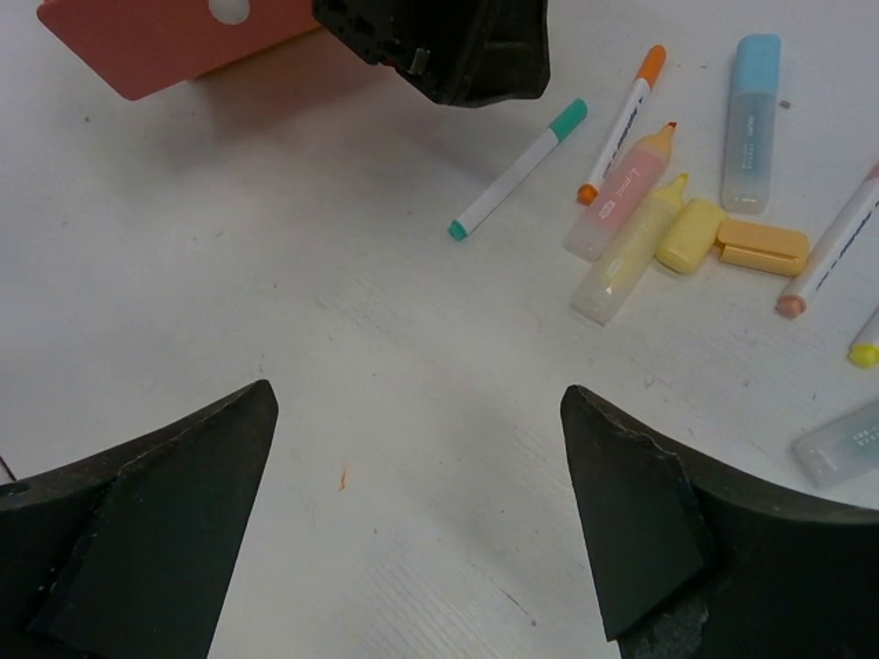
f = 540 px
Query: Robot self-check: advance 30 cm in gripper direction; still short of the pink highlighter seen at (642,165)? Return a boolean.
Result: false
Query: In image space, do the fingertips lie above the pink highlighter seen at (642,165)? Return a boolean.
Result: false
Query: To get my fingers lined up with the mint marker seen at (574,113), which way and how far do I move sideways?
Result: right 9.1 cm
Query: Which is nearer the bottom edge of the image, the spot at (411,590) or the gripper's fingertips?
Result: the spot at (411,590)
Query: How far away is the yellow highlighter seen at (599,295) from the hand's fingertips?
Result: ~17.6 cm
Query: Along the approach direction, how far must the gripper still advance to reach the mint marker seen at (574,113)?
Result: ~24.7 cm
